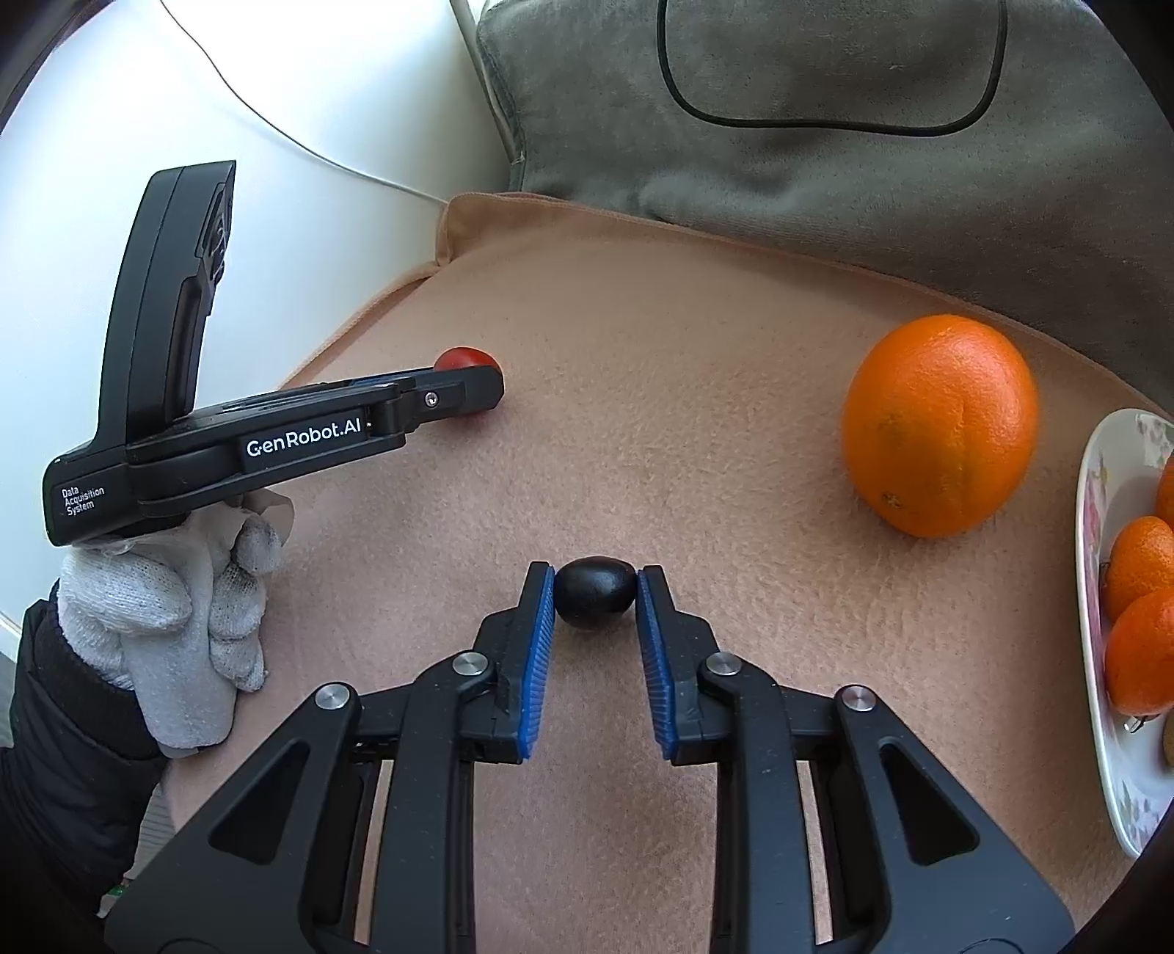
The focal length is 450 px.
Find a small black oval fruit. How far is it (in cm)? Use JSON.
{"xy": [593, 591], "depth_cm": 11.5}
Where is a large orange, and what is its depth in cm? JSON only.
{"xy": [938, 424], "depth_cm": 8.7}
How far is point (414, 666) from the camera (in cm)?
13.2
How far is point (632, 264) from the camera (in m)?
0.25
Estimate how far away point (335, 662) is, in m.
0.14
